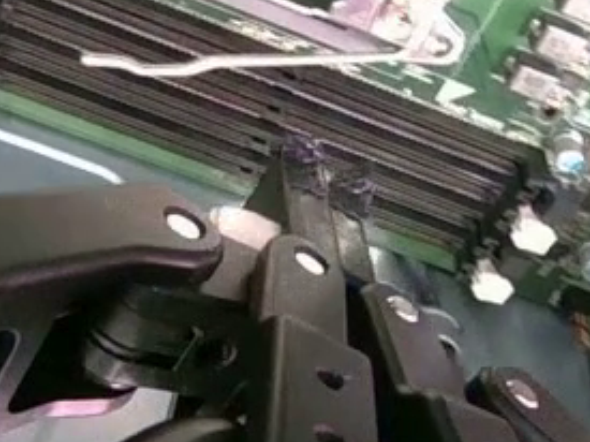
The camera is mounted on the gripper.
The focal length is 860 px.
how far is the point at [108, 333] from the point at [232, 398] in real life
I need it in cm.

1.8 cm.

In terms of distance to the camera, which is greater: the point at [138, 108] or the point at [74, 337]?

The point at [138, 108].

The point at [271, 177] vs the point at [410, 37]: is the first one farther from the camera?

No.

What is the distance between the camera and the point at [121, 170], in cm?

22.5 cm.

